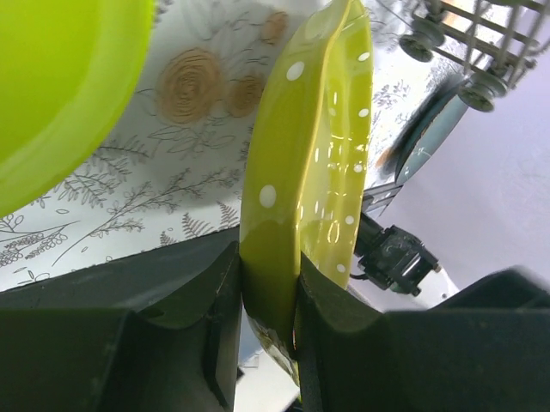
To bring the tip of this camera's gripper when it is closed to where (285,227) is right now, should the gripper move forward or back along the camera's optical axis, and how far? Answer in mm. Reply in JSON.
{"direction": "back", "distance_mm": 49}

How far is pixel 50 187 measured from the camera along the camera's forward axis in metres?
0.122

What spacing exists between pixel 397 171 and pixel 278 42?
399 mm

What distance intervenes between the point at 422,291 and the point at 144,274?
15.23 inches

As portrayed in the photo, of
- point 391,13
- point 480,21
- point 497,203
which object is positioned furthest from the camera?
point 497,203

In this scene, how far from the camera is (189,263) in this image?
281 mm

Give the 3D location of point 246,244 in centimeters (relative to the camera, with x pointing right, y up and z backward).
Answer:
(-0.7, -1.2, -11.2)

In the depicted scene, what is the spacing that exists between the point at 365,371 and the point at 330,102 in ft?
0.599

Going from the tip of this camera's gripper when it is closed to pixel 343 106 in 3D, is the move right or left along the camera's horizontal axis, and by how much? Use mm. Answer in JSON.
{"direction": "right", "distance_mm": 49}

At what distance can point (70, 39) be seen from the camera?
4.13 inches

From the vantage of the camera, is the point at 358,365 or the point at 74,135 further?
the point at 74,135

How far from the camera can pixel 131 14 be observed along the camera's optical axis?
10.8cm

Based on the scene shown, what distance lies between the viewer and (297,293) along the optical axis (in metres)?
0.105

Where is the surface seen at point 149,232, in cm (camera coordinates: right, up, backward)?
(-7.5, -1.5, -21.4)

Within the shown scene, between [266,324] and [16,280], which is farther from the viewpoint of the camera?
[16,280]

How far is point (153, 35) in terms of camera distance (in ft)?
0.438

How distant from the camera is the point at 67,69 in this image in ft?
0.358

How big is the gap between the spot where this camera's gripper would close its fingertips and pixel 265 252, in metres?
0.042

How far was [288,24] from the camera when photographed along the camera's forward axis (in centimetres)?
18.3

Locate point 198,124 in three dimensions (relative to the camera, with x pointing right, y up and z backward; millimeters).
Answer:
(-38, 46, -183)

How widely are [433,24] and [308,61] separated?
179 millimetres

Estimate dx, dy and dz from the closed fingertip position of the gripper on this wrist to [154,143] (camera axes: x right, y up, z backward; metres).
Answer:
(-0.056, 0.051, -0.020)

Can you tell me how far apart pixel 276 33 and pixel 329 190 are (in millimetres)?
100

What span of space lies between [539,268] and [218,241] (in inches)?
26.49

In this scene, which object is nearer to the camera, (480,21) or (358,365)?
(358,365)

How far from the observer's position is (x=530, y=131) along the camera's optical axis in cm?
61.3

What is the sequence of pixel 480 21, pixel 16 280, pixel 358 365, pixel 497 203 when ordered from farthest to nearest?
pixel 497 203 > pixel 480 21 > pixel 16 280 > pixel 358 365
